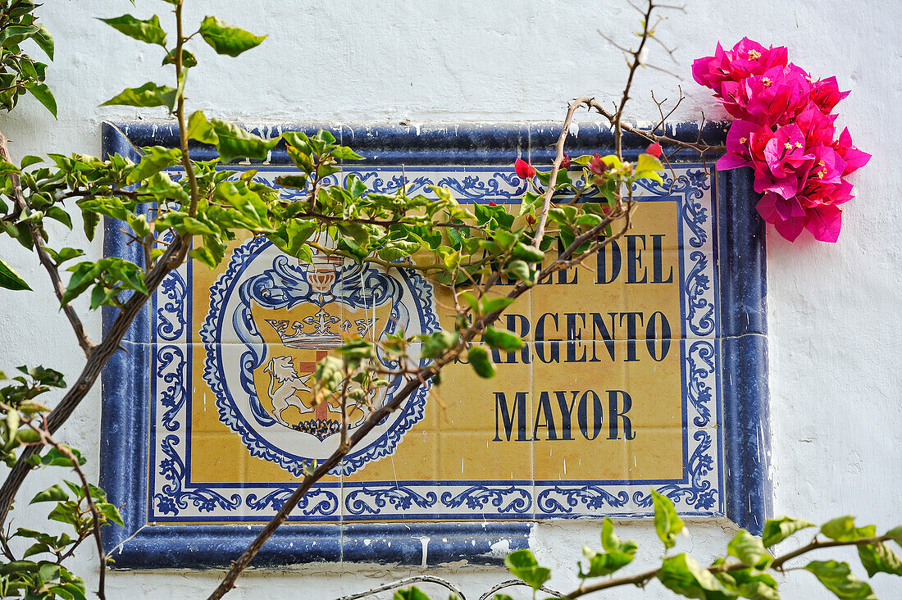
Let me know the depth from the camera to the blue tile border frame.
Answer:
85.3 cm
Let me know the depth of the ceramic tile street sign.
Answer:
87.1 cm
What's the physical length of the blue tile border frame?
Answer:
57.3 cm
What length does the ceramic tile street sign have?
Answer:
55.7 cm
